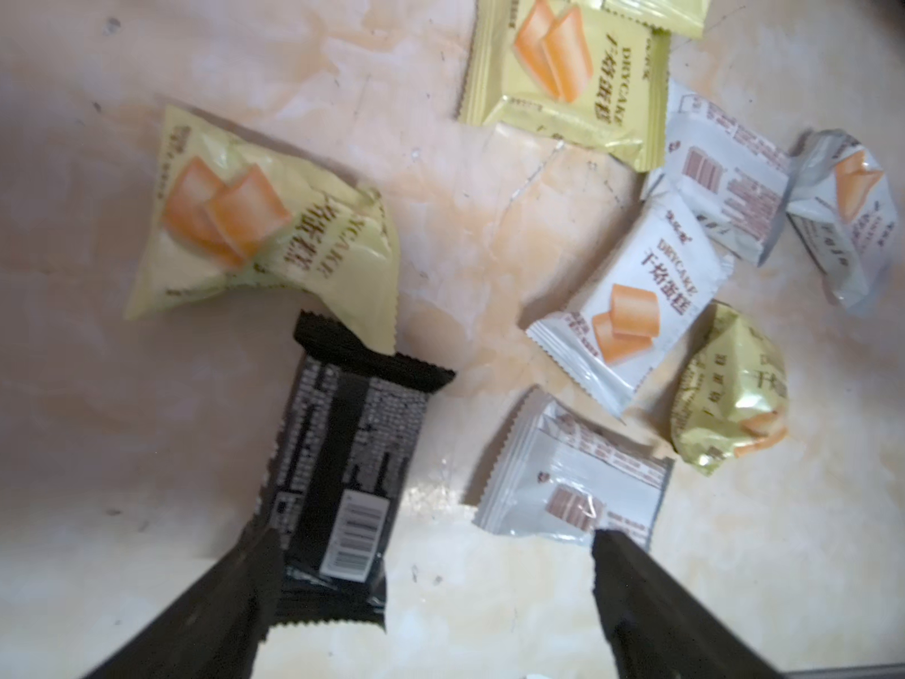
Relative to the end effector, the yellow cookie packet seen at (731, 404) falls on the right.
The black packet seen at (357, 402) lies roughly 0.045 meters from the fingertips.
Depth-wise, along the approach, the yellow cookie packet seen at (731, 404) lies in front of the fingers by 0.069 meters.
